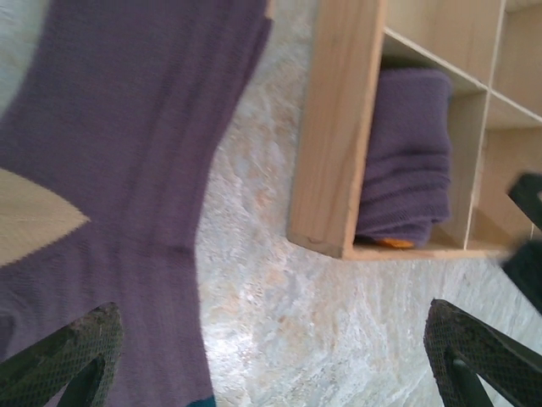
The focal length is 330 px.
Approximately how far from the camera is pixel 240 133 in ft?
0.589

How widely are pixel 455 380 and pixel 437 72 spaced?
148 mm

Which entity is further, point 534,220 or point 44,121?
point 534,220

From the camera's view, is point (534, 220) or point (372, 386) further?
point (372, 386)

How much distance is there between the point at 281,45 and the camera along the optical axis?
7.33 inches

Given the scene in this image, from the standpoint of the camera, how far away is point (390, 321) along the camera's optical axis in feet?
0.892

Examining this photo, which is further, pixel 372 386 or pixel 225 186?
pixel 372 386

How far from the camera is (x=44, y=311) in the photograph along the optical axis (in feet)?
0.395

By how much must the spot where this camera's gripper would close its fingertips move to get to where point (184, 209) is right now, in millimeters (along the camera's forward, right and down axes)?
(55, -40, -31)

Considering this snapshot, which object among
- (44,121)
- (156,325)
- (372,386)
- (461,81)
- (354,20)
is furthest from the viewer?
(372,386)

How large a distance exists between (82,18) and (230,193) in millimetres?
99

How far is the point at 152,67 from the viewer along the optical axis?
0.141 m

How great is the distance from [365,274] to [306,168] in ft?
0.343

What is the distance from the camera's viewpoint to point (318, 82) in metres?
0.192

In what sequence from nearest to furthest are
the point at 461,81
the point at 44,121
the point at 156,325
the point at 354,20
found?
the point at 44,121 → the point at 156,325 → the point at 354,20 → the point at 461,81

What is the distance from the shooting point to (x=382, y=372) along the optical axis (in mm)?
274

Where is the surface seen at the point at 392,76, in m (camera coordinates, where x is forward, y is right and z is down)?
(0.166, 0.062, -0.064)

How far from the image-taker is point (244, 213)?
186 mm

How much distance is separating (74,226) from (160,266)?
37 mm

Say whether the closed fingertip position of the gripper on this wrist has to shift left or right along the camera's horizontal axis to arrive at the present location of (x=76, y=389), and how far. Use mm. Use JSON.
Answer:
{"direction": "left", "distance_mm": 49}

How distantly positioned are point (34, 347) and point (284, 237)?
148 millimetres

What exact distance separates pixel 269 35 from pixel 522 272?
150 mm

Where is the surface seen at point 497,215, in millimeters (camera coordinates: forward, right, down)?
(301, 208, 10)

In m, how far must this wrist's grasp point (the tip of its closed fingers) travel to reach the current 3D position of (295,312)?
0.126

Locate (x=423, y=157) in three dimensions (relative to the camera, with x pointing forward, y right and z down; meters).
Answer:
(0.169, 0.078, -0.024)

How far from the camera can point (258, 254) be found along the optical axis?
195 mm

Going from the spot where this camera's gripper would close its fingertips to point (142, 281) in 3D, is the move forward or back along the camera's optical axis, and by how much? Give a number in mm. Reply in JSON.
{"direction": "forward", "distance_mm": 46}
